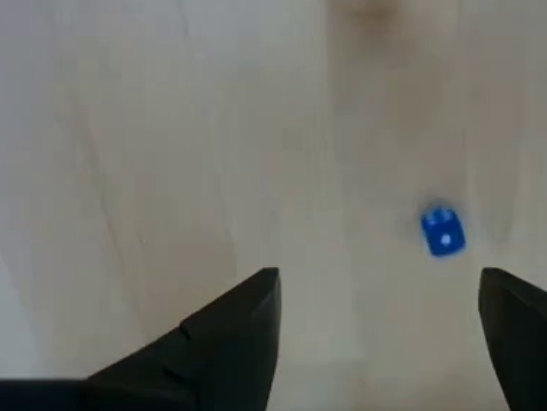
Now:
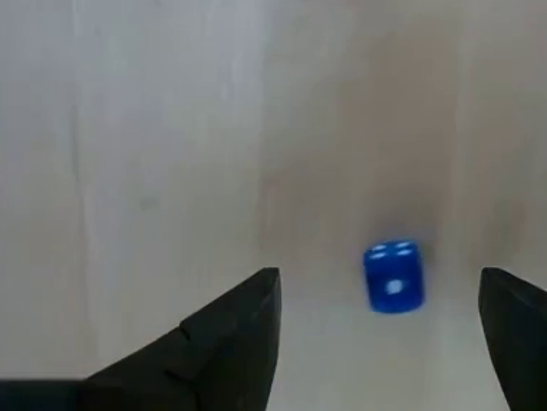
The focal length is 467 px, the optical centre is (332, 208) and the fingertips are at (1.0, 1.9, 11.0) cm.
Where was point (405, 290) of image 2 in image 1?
[453, 241]
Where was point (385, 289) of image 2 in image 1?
[440, 241]
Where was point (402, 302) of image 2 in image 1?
[451, 248]
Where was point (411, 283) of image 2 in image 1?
[456, 236]
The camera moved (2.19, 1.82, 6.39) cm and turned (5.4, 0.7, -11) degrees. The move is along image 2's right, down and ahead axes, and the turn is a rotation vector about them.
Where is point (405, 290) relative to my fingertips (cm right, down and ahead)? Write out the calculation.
In image 1: (453, 241)
Lens distortion: small
With the camera's turn undone = (453, 241) rotated by (-5.4, -0.7, 11) degrees = (436, 308)
Disparity in x = 436 - 405 = 31 px
Pixels from centre = 436 - 332 = 104 px
Depth = (focal length * move right - pixels from centre * move ahead) / disparity = (467 * 2.19 - 104 * 6.39) / 31 = (1022.73 - 664.56) / 31 = 358.17 / 31 = 11.6 cm
Right of the camera = (x - centre x) * depth / focal length = (405 - 332) * 11.6 / 467 = 1.8 cm
Down from the camera = (y - centre y) * depth / focal length = (290 - 208) * 11.6 / 467 = 2.0 cm
From the fingertips = (right, down, depth) - fingertips = (1.8, 2.0, 11.6) - (1.0, 1.9, 11.0) = (0.8, 0.1, 0.6) cm
Between the fingers? yes
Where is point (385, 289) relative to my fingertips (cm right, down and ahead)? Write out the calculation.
In image 1: (440, 241)
Lens distortion: small
With the camera's turn undone = (440, 241) rotated by (-5.4, -0.7, 11) degrees = (423, 305)
Disparity in x = 423 - 385 = 38 px
Pixels from centre = 423 - 332 = 91 px
Depth = (focal length * move right - pixels from centre * move ahead) / disparity = (467 * 2.19 - 91 * 6.39) / 38 = (1022.73 - 581.49) / 38 = 441.24 / 38 = 11.6 cm
Right of the camera = (x - centre x) * depth / focal length = (385 - 332) * 11.6 / 467 = 1.3 cm
Down from the camera = (y - centre y) * depth / focal length = (289 - 208) * 11.6 / 467 = 2.0 cm
From the fingertips = (right, down, depth) - fingertips = (1.3, 2.0, 11.6) - (1.0, 1.9, 11.0) = (0.3, 0.1, 0.6) cm
Between the fingers? maybe
